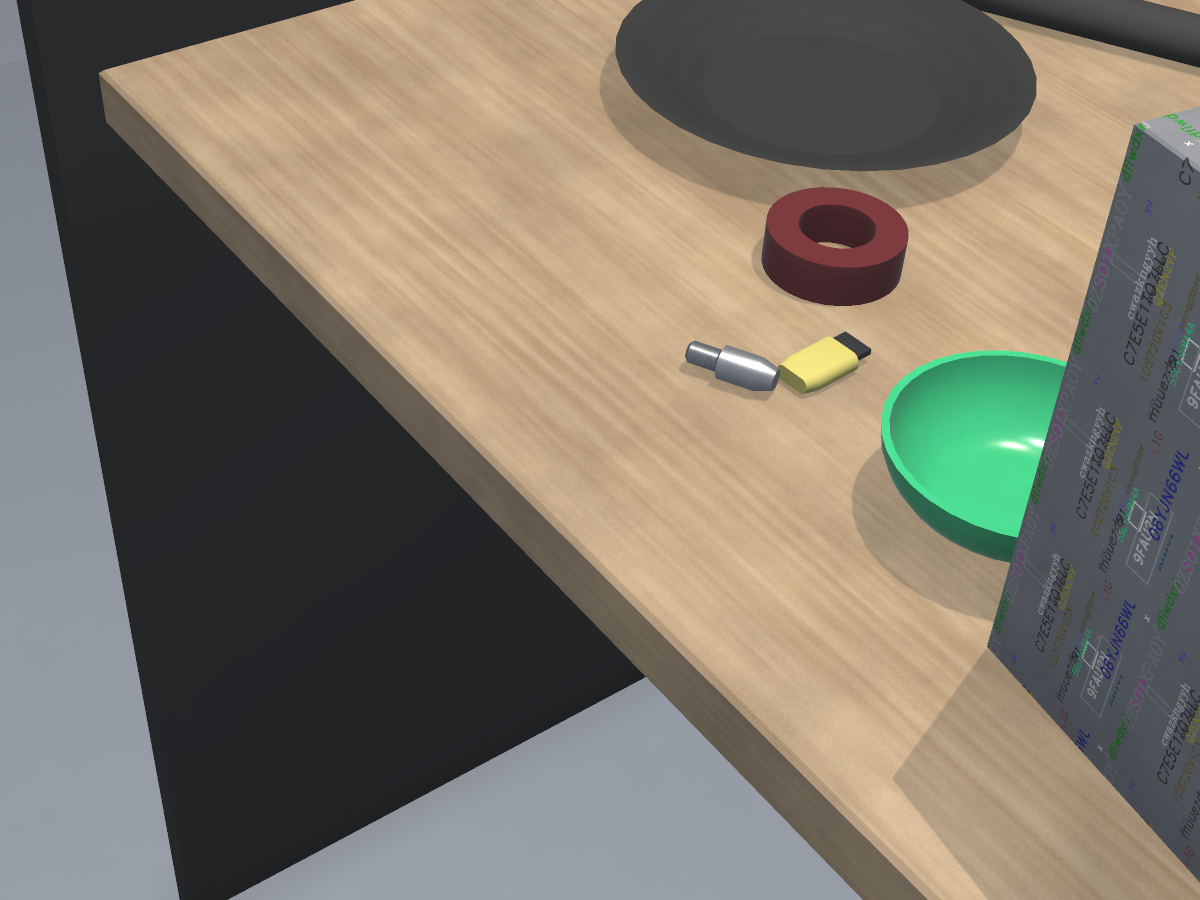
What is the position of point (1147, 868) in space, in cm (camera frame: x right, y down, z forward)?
(15.9, 12.2, 51.7)

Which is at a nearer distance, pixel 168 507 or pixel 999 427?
pixel 999 427

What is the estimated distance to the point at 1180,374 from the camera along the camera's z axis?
0.462 metres

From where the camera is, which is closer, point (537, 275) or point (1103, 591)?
point (1103, 591)

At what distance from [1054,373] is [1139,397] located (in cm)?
16.9

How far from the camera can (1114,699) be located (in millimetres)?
526

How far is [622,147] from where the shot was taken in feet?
2.630

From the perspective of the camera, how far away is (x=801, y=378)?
0.670 meters

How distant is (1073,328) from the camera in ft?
2.346

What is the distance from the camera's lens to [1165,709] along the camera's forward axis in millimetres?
506

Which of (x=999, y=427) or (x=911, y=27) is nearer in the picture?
(x=999, y=427)

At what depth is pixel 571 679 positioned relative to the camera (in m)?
1.470

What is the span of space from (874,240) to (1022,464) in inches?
4.96

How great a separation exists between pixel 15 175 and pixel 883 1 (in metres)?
1.452

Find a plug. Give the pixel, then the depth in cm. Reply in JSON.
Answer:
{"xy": [735, 366], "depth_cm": 66.8}

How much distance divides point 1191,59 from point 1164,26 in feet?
0.069

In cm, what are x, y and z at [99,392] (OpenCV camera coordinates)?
(-28.2, -3.2, 100.1)

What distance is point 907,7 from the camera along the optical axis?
2.902 feet
